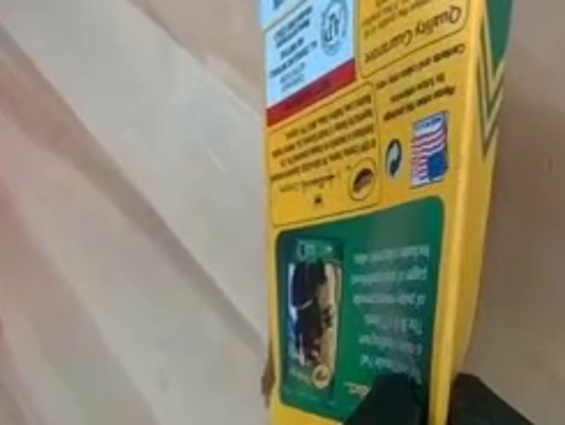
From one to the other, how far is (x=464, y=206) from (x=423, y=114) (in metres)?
0.015

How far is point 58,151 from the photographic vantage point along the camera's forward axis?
276 millimetres

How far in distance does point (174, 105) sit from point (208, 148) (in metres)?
0.023

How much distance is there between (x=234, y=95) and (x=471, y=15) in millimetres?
112

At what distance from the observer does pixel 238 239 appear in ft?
0.638

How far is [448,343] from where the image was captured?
9.4 cm

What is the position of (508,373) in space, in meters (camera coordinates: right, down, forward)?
(0.041, 0.029, 0.130)

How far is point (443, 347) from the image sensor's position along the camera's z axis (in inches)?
3.72

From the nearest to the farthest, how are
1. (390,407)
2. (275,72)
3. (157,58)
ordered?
1. (390,407)
2. (275,72)
3. (157,58)

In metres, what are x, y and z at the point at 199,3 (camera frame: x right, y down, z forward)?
(-0.022, -0.057, 0.219)

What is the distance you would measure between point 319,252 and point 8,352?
0.680 ft

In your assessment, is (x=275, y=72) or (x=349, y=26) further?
(x=275, y=72)

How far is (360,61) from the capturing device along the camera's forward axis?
11.6 cm

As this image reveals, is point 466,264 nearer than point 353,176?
Yes

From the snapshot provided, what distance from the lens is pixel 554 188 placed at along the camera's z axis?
12.8 centimetres

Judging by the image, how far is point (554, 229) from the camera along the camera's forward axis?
0.127 metres

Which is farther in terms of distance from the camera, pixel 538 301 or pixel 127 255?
pixel 127 255

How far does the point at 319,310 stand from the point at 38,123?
197 millimetres

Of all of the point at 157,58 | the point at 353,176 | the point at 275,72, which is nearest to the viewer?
the point at 353,176

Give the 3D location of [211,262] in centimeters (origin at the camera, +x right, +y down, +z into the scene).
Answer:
(-1.8, 1.3, 20.2)

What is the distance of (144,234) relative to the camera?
228 mm

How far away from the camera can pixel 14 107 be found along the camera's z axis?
0.308 m
